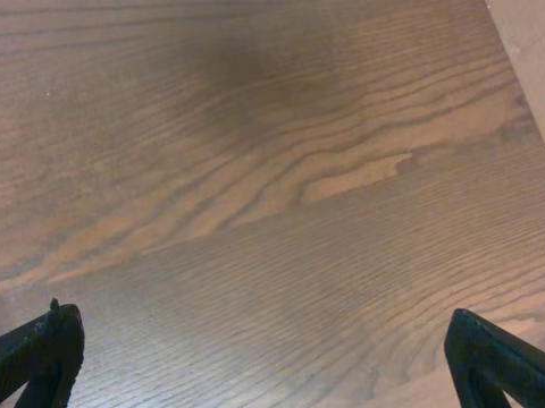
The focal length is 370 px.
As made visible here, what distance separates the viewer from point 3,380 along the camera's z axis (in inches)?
2.62

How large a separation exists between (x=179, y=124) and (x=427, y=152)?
0.791 feet

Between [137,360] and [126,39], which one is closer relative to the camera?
[137,360]

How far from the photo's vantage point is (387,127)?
365 mm

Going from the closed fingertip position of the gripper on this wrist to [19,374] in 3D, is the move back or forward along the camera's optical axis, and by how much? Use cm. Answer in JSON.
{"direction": "back", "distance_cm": 2.4}

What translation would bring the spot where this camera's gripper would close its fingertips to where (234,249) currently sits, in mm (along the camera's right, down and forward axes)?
(-30, 5, 225)

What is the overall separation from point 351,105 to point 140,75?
0.200 meters

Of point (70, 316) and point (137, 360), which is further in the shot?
point (137, 360)

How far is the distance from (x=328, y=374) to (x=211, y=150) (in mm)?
221

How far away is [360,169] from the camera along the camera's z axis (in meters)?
0.353

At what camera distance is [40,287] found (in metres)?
0.287

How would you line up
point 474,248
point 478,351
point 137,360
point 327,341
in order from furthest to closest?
point 474,248
point 327,341
point 137,360
point 478,351

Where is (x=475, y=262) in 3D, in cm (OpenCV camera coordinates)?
(19.7, 5.7, 36.1)

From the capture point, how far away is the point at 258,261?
322 millimetres

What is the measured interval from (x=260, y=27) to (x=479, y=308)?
0.343 m

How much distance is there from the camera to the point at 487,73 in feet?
1.302

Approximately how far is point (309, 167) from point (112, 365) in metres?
0.235

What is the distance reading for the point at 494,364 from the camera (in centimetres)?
7.8

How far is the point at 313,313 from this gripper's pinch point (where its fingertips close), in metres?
0.241

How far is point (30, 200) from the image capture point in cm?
29.5

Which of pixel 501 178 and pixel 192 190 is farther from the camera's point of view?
pixel 501 178

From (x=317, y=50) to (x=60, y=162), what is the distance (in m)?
0.258

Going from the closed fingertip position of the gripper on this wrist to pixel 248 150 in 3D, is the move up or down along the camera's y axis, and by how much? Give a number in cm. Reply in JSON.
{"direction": "up", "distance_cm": 8.3}

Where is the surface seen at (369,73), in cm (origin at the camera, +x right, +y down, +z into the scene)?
(9.7, -13.1, 37.0)

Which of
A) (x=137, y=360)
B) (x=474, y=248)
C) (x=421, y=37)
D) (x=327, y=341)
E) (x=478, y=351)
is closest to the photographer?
(x=478, y=351)

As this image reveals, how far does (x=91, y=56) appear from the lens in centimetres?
32.1

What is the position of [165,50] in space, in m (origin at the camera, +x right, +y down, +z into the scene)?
(-0.098, -0.141, 0.334)
